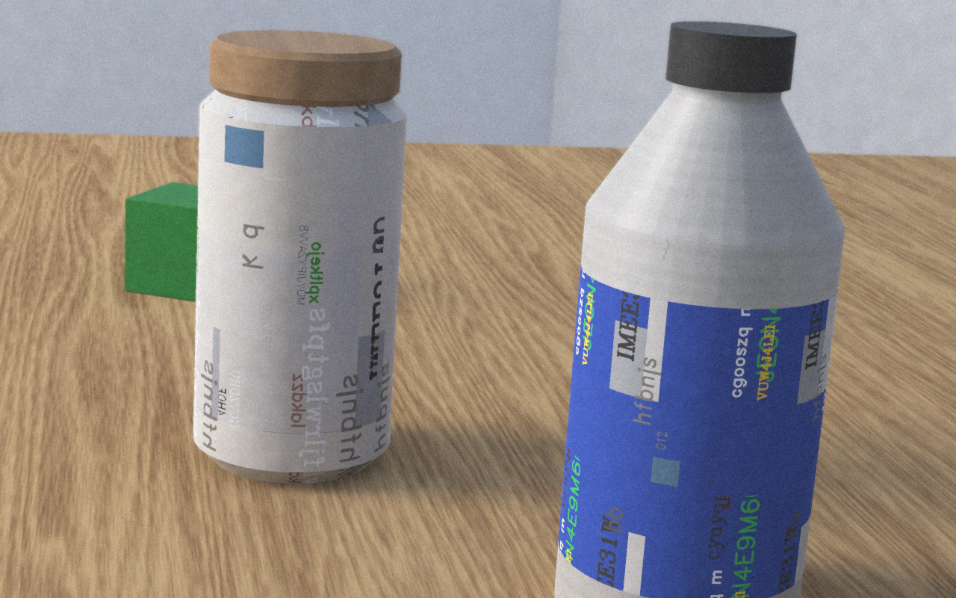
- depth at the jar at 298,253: 19 inches.
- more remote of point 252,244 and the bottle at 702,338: Point 252,244.
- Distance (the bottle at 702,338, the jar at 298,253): 5 inches.
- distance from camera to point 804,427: 16 inches.
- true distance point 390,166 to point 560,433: 5 inches.
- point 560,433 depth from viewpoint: 22 inches.
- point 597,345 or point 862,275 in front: Point 597,345.
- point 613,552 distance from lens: 16 inches.
